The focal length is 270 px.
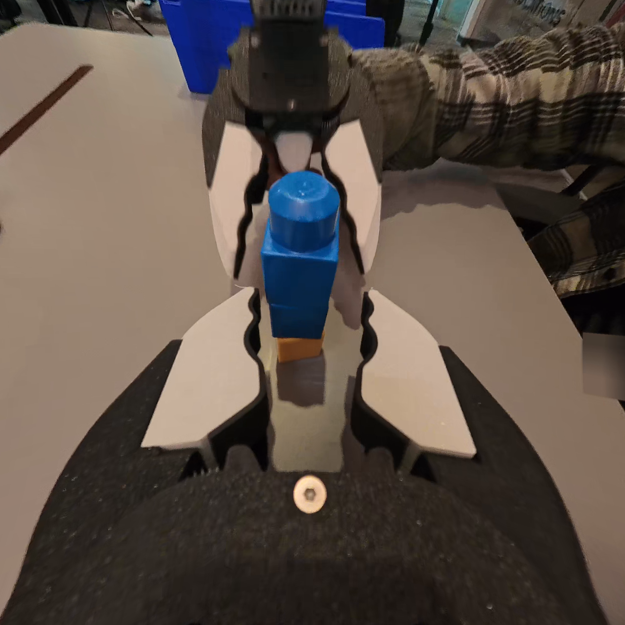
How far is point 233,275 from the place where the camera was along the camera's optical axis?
176 millimetres

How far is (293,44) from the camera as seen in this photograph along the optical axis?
0.521 feet

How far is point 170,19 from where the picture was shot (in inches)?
12.98

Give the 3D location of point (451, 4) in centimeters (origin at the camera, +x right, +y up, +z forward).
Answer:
(182.9, 402.8, 347.5)

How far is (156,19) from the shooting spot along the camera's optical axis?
2.598m

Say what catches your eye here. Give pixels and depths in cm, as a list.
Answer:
- grey table [98, 234]: 24.8 cm
- blue top block [299, 248]: 10.4 cm
- blue bin [201, 45]: 35.3 cm
- plaid sleeve [494, 96]: 24.3 cm
- yellow bottom block [299, 351]: 18.9 cm

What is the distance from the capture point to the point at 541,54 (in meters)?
0.236

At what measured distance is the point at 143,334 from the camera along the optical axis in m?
0.203

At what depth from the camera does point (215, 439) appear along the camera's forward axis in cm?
6.3

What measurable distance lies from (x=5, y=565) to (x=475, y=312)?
342 mm

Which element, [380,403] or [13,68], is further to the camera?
[13,68]

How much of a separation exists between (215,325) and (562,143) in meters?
0.382

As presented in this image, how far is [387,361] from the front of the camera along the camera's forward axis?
85 millimetres

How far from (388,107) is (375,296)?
20.4cm

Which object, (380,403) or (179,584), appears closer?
(179,584)

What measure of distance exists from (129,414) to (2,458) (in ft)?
0.567

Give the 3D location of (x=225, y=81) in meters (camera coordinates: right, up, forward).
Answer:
(-0.053, 0.141, 0.163)
